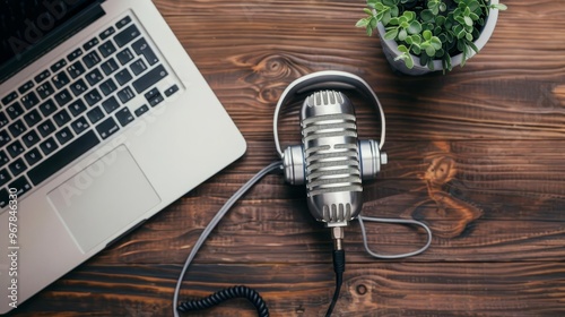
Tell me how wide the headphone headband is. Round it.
Around 11 centimeters.
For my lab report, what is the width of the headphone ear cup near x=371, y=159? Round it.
Around 3 centimeters.
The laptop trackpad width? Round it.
Around 11 centimeters.
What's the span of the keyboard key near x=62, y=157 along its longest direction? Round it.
Around 9 centimeters.
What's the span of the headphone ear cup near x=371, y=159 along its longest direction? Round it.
Around 4 centimeters.
